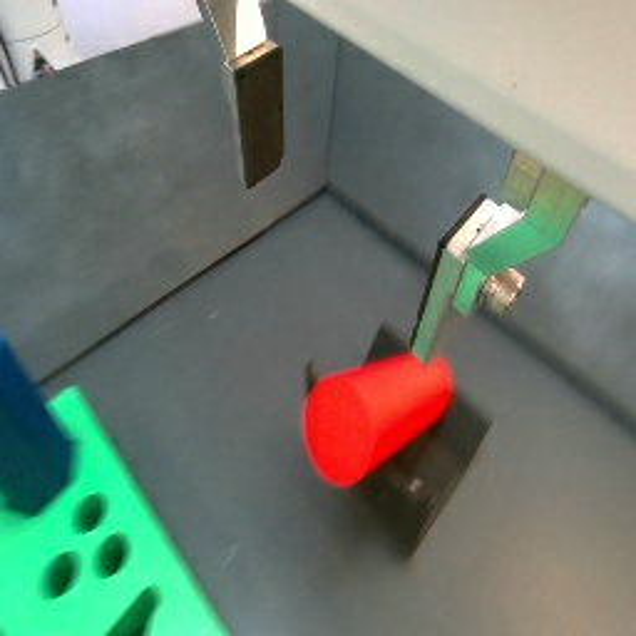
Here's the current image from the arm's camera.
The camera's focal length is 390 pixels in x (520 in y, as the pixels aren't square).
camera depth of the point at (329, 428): 23.8 centimeters.
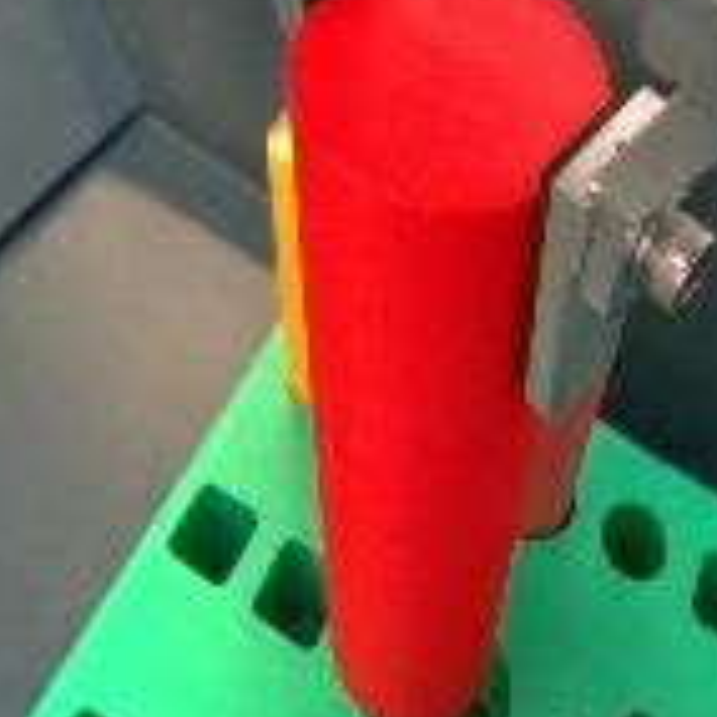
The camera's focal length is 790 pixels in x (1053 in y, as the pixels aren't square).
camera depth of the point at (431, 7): 13.3 centimeters.
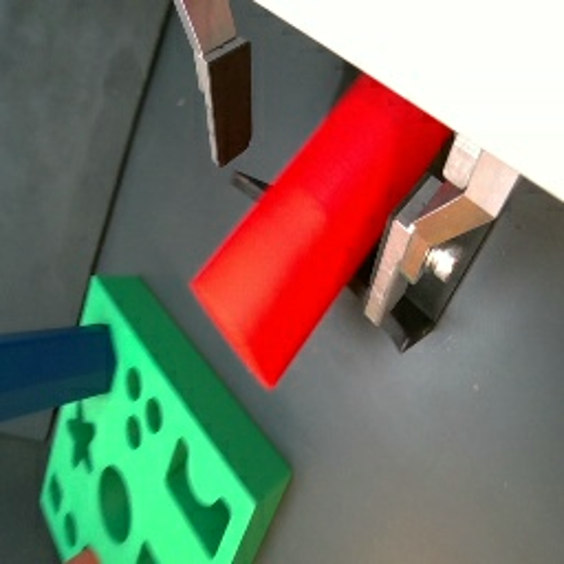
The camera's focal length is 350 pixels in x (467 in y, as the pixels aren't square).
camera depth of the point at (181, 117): 33.6 centimeters.
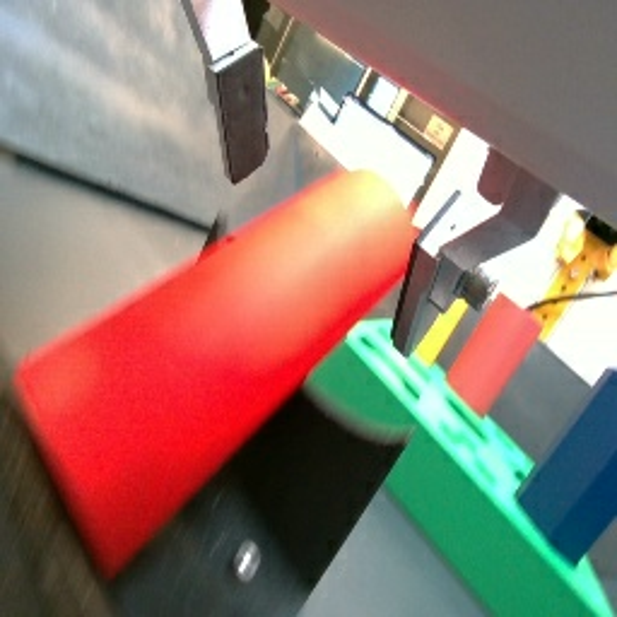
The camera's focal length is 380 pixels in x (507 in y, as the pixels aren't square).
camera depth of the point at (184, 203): 40.0 centimeters.
